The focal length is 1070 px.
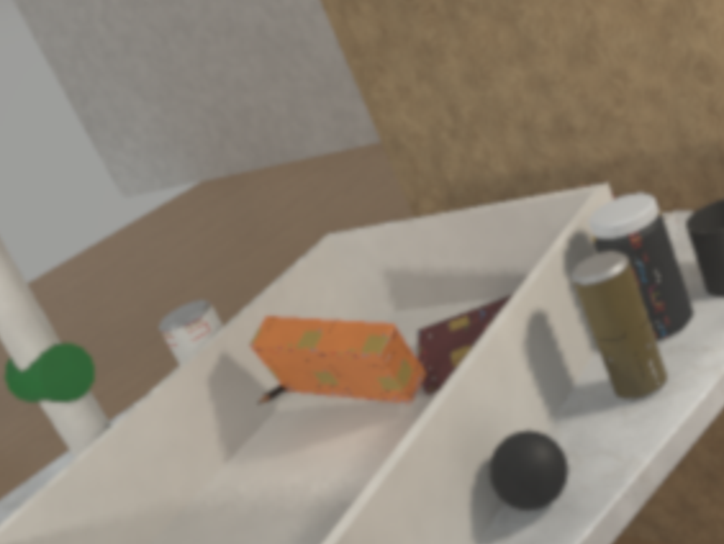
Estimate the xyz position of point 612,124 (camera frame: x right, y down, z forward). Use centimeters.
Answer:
(33.0, -19.7, 138.9)

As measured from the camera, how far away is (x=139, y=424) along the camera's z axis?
1.115 meters

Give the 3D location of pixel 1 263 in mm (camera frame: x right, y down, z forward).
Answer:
(-360, -8, 1152)

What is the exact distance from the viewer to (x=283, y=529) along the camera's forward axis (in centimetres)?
101.7

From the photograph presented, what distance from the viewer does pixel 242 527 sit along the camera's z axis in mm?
1054

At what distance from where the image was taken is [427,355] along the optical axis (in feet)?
3.821

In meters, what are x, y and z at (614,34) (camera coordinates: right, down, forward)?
(0.315, -0.298, 1.312)

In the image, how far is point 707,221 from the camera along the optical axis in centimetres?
109.6

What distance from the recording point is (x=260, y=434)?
4.017 feet

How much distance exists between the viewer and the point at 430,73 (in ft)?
5.212

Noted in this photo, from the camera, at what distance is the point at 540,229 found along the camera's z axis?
1.209 m

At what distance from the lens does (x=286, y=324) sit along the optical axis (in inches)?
45.03
